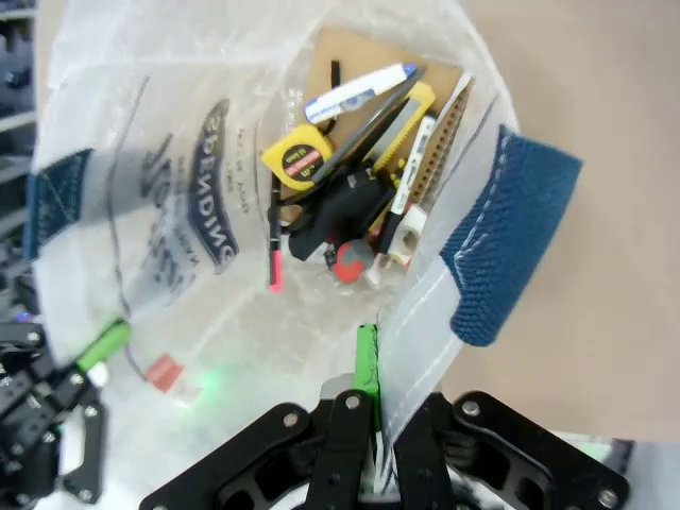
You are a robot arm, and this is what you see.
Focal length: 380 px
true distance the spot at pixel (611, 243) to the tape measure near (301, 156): 31.7 cm
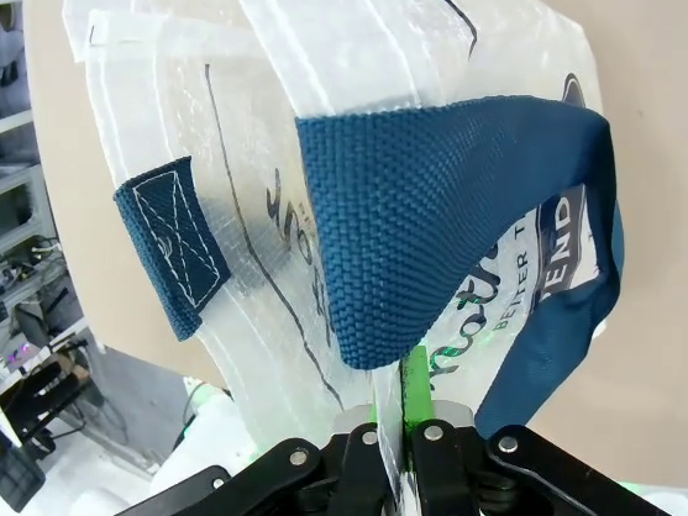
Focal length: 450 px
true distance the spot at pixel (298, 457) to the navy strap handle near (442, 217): 6.2 cm
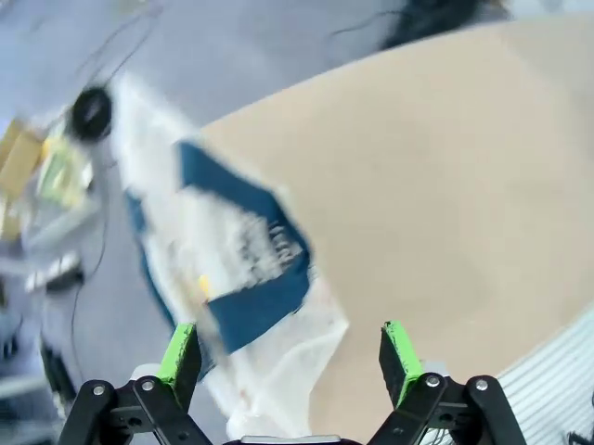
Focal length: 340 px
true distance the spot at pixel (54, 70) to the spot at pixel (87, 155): 82.4 cm
